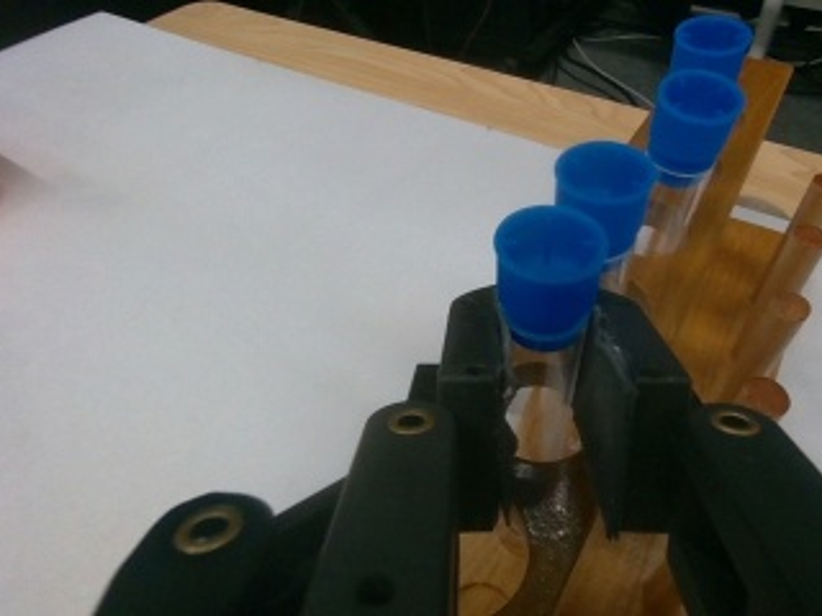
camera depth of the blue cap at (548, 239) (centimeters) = 7.0
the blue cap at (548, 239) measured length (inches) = 0.8
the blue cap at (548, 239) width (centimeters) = 1.2
